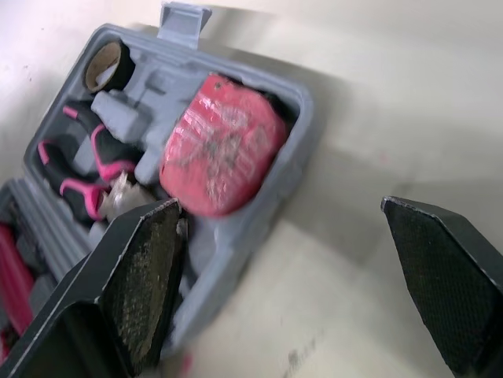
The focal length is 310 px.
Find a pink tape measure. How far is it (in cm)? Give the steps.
Position in the image: (224, 146)
Edges: (188, 210), (254, 90)
Size in the image = √((254 - 188)² + (210 - 90)²) = 137 px
Real size ≈ 5.6 cm
Depth = focal length · real size / size in the image = 310 · 5.6 / 137 = 12.7 cm
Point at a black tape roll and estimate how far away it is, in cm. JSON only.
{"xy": [104, 65], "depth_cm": 20.6}
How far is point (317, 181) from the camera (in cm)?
11.5
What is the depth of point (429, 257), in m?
0.07
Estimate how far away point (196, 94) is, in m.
0.14
